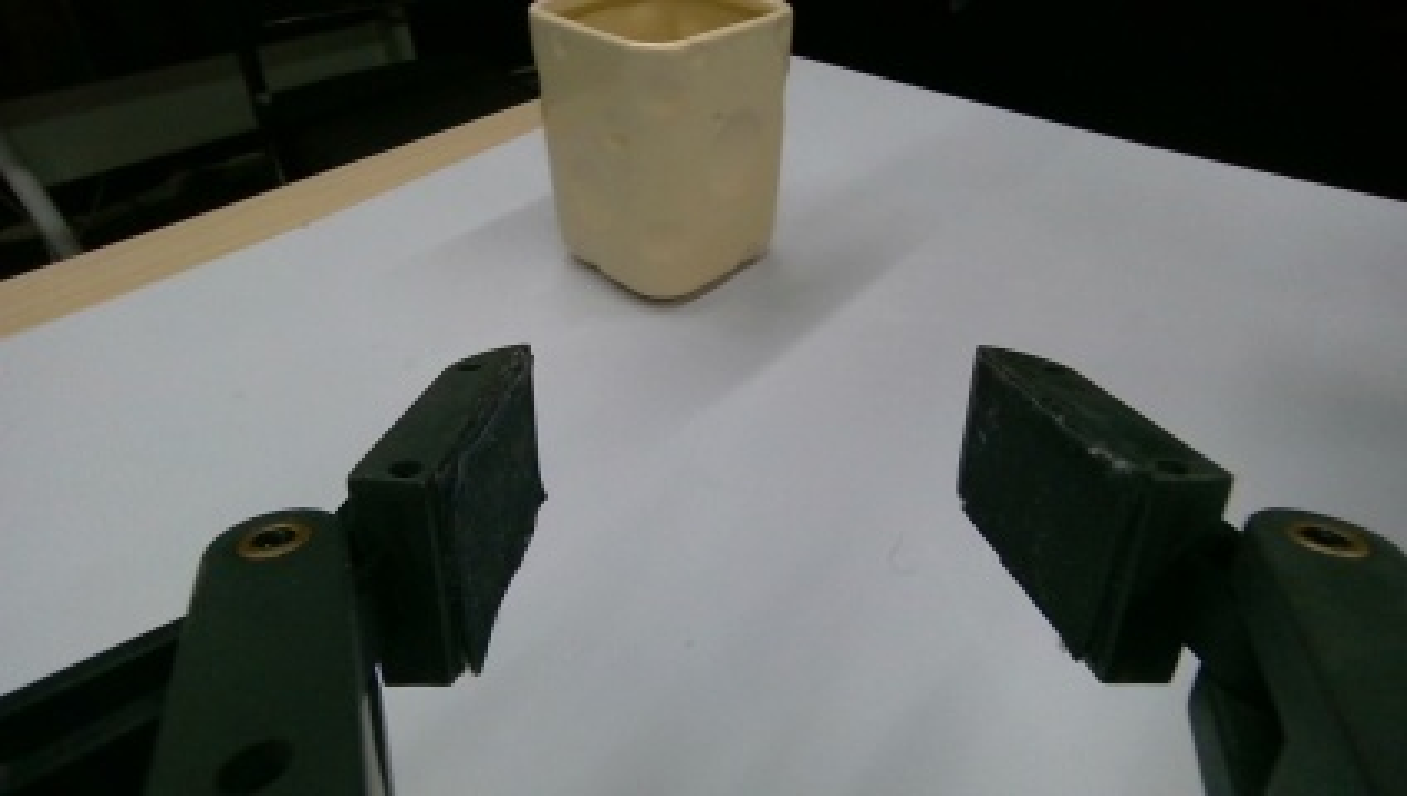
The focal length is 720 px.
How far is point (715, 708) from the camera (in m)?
0.185
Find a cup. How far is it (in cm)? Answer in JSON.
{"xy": [665, 134], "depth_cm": 25.8}
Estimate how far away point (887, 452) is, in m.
0.252
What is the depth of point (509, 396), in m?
0.093
